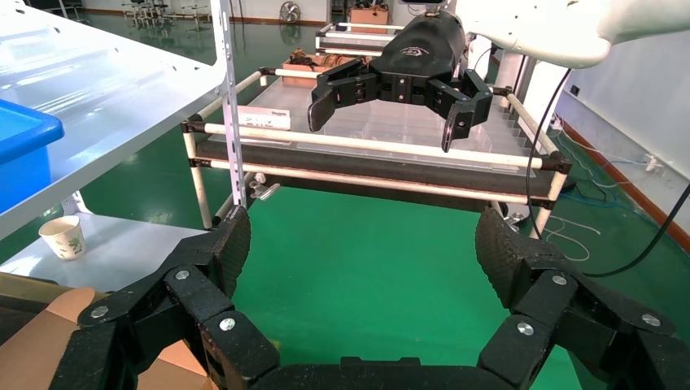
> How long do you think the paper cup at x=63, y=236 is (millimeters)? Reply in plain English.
Somewhere around 95 mm.
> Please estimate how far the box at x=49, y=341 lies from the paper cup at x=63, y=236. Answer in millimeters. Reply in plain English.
Approximately 447 mm.
